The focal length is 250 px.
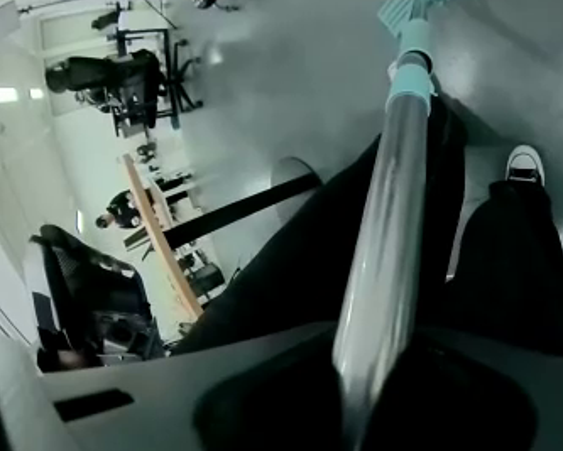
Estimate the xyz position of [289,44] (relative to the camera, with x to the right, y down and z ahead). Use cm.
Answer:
(-1.1, -82.8, 103.8)

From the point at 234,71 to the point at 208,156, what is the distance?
3.776ft

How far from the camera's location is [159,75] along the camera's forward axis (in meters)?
1.993

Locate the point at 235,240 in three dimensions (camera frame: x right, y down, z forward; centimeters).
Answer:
(-54.1, 18.1, 317.3)

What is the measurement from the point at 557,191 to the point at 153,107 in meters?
2.568

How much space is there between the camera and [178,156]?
147.88 inches

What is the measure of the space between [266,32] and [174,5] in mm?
1808

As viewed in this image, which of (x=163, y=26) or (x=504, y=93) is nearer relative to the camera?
(x=504, y=93)

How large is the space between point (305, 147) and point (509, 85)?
950mm

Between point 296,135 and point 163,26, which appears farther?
point 163,26

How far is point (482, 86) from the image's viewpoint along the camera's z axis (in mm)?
485

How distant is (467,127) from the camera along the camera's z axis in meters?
0.574

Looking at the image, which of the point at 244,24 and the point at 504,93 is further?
the point at 244,24

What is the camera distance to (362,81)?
80.9cm

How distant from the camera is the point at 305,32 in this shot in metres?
0.932

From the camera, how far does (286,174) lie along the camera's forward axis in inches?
58.03

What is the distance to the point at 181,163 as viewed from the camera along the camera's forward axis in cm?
373.1

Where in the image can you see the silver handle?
(384, 213)
